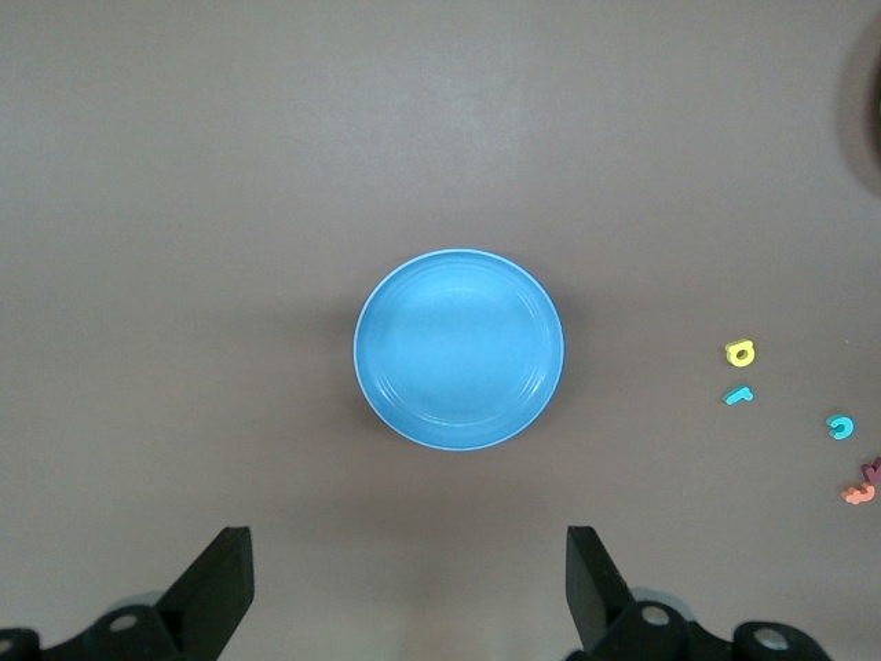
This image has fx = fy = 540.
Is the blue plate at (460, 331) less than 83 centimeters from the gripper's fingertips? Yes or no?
Yes
